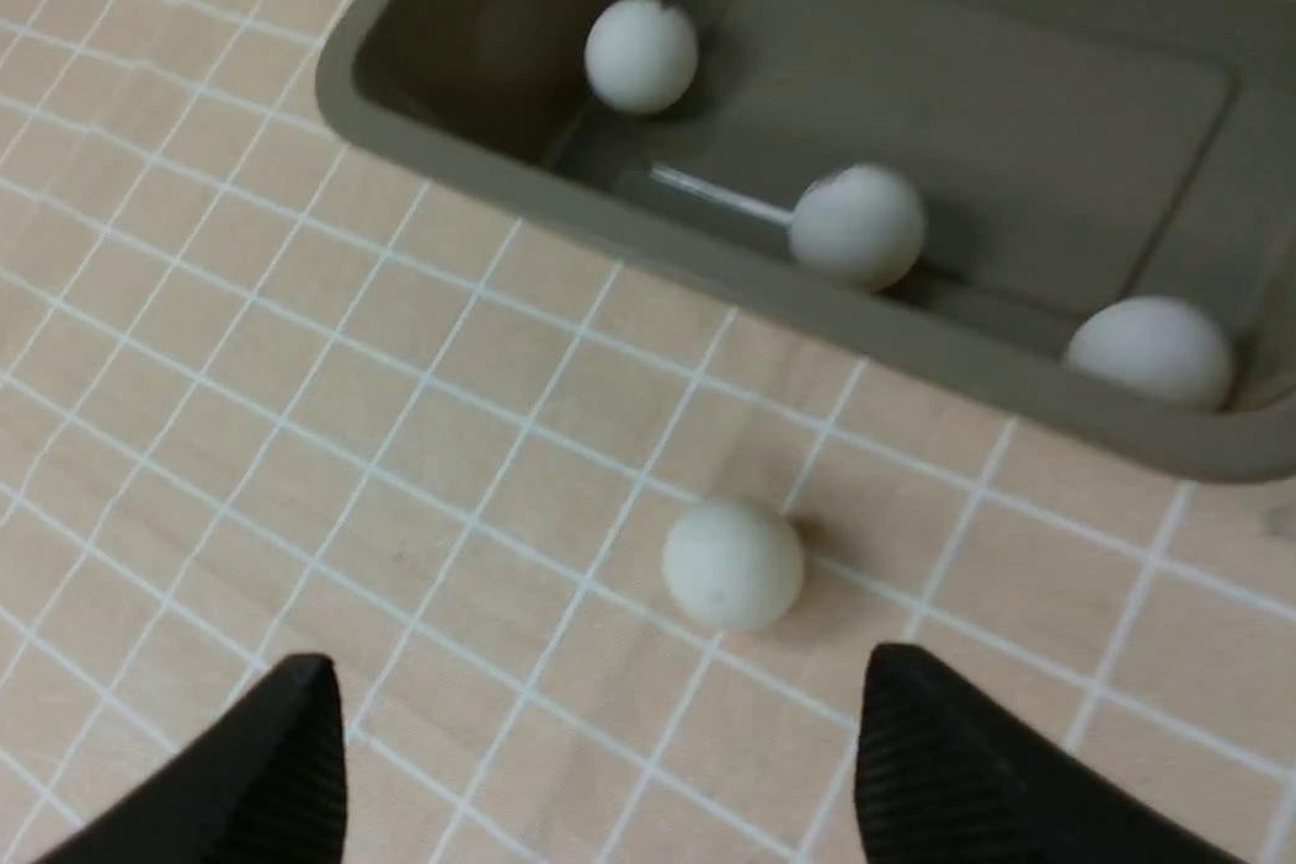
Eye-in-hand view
estimated depth of the ball near <735, 552> ... 307 mm
width (the ball near <735, 552>) ... 39 mm
